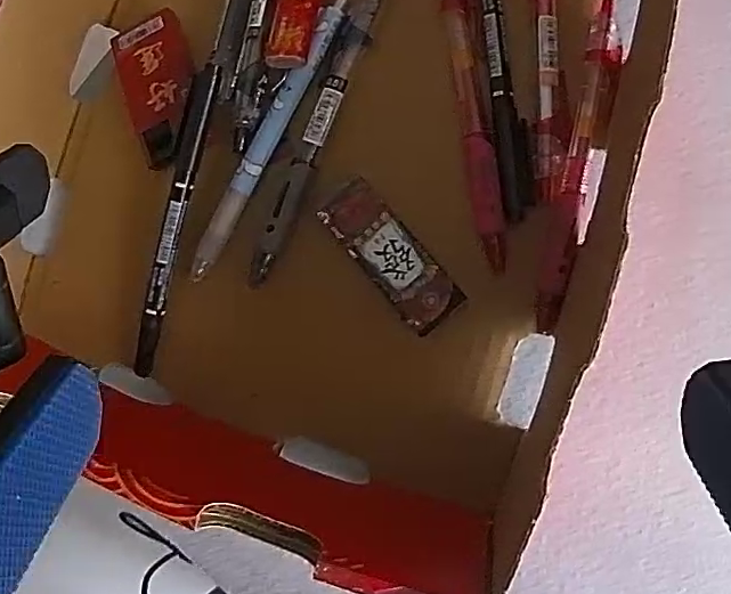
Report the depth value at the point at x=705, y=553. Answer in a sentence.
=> Relative to the camera, the point at x=705, y=553 sits at a depth of 0.266 metres.
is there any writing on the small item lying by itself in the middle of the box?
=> Yes, it has dark characters on a white label.
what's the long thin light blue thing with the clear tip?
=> a pen
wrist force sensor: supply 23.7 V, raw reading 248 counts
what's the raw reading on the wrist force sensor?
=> 248 counts
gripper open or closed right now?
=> It's open, with the dark tips at the left and right edges well apart.
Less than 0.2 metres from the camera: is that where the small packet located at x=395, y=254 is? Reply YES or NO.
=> NO
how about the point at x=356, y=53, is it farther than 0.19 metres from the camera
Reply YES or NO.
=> YES
